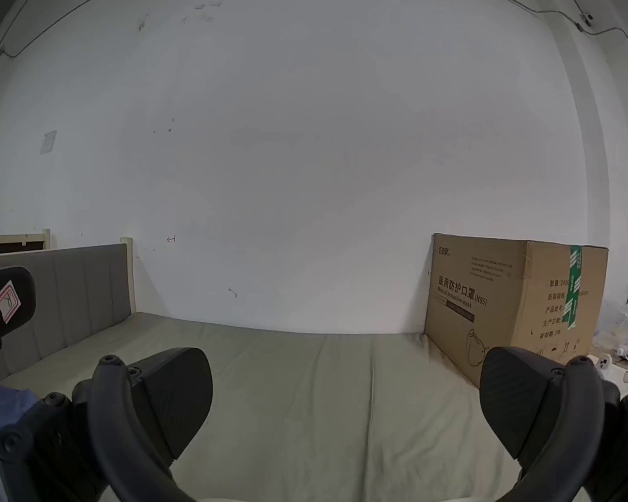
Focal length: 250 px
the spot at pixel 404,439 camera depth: 45.5 centimeters
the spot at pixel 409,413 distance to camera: 54.8 centimeters
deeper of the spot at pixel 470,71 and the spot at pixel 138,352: the spot at pixel 470,71
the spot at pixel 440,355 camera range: 86.9 centimeters
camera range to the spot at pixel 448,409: 53.9 centimeters
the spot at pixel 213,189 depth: 108.1 centimeters
